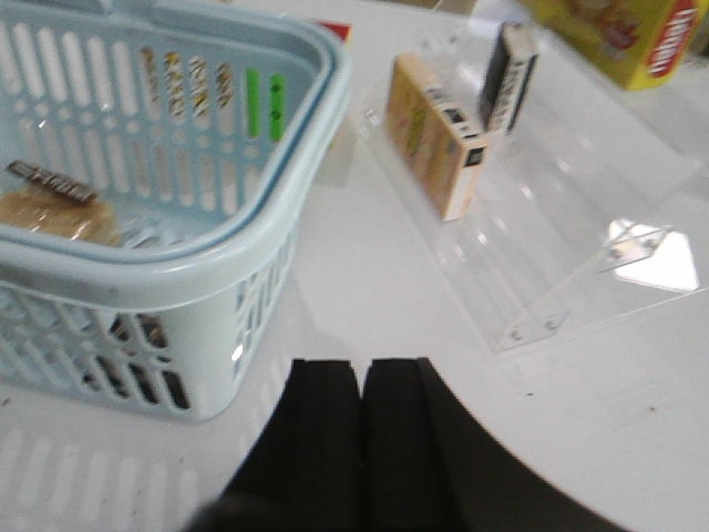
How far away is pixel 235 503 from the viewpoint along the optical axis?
72 millimetres

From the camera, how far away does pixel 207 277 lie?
21.4 centimetres

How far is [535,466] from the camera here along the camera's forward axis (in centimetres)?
35.8

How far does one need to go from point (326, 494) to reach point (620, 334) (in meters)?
0.422

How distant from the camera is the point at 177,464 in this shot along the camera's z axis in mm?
345

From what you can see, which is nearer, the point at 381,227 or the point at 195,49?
the point at 195,49

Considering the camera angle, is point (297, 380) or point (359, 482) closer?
point (359, 482)

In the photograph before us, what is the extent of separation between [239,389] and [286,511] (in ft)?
1.061

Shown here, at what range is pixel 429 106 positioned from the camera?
489mm

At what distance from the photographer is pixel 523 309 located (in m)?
0.445

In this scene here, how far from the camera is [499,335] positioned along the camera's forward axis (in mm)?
427

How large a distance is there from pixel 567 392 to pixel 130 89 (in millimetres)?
387

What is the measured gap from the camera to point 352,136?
23.22 inches

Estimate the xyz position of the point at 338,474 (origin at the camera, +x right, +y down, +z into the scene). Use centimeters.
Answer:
(-0.2, 3.2, 7.8)

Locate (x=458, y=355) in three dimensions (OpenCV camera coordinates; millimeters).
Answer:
(81, 77, 412)

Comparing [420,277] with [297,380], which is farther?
[420,277]

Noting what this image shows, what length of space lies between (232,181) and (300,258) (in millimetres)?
87
